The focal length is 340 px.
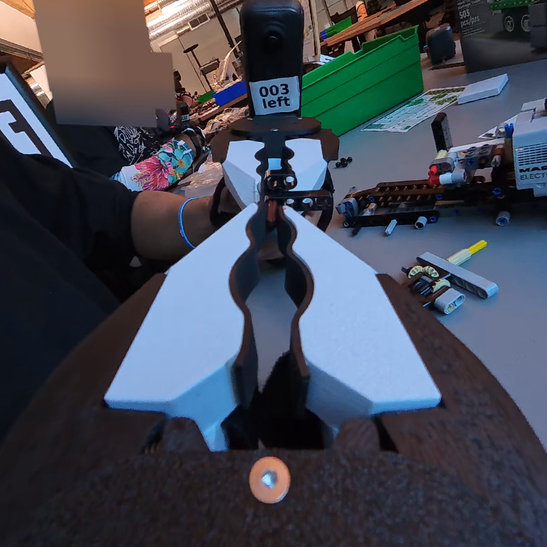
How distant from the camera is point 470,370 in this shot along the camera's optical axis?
0.234 feet

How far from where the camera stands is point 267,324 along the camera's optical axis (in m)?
0.27

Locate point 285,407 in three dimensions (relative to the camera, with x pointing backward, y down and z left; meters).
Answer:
(-0.196, 0.072, -0.007)

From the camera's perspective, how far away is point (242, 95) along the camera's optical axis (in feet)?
8.85

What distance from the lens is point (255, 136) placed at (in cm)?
24.4

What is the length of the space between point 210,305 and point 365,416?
0.04 meters

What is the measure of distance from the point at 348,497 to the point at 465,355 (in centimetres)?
4.1

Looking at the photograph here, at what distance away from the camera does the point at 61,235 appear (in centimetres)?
39.1

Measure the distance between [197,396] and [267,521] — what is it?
25mm

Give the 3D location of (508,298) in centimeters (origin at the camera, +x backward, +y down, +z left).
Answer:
(-19.0, 1.3, -13.0)

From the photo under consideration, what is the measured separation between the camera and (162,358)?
0.243 ft

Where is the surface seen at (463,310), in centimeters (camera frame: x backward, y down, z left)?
(-19.7, 2.0, -10.9)

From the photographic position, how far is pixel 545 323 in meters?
0.17

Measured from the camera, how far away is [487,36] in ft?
1.58

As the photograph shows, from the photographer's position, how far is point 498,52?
0.48 meters

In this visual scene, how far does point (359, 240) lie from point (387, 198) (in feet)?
0.14

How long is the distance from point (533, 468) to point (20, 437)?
85 millimetres
